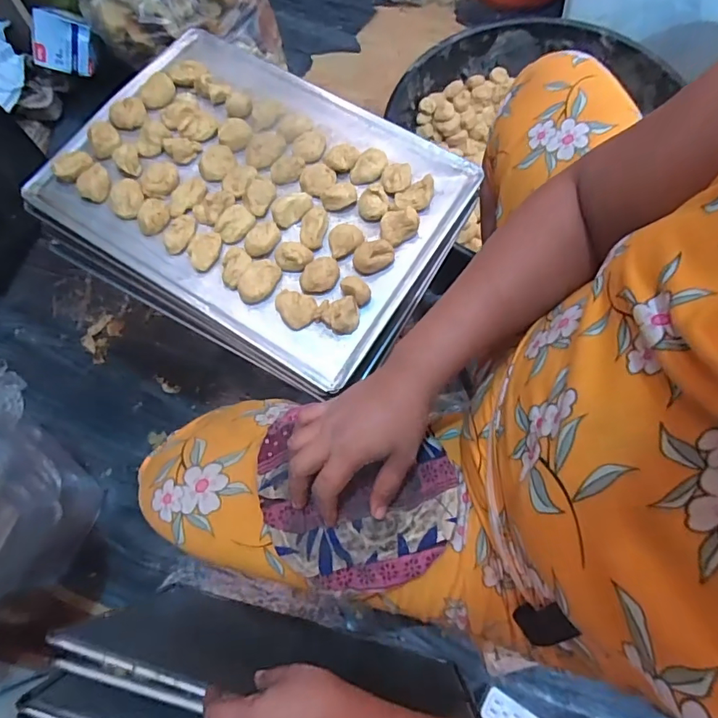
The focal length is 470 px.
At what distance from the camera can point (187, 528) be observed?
1.402 feet

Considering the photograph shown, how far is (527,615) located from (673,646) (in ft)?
0.74

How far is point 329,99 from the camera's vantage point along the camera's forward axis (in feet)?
1.98

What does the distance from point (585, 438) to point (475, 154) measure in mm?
864

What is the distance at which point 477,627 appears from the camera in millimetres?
428

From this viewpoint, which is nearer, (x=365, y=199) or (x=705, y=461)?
(x=705, y=461)

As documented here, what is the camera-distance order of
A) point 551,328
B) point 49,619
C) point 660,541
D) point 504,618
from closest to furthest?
point 660,541, point 551,328, point 504,618, point 49,619

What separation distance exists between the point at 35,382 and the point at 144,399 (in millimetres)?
190

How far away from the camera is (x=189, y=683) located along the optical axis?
42.9 cm

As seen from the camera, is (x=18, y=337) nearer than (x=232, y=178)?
No

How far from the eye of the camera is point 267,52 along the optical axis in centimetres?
105.4

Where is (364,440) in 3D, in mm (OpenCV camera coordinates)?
(4, 64, 373)

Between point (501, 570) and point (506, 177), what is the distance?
1.426 feet

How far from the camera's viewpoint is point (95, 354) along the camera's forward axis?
87.7 centimetres

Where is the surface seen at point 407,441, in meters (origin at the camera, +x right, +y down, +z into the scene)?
(0.039, 0.066, 0.379)

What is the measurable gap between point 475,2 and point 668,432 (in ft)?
4.12

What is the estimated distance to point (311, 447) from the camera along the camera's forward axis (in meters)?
0.39

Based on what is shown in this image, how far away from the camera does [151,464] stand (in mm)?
458

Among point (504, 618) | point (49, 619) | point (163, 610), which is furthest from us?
point (49, 619)

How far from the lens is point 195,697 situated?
424 millimetres

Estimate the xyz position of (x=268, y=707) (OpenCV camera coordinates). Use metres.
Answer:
(-0.070, 0.271, 0.367)

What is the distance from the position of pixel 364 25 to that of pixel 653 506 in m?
1.29

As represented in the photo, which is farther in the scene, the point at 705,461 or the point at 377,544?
the point at 377,544
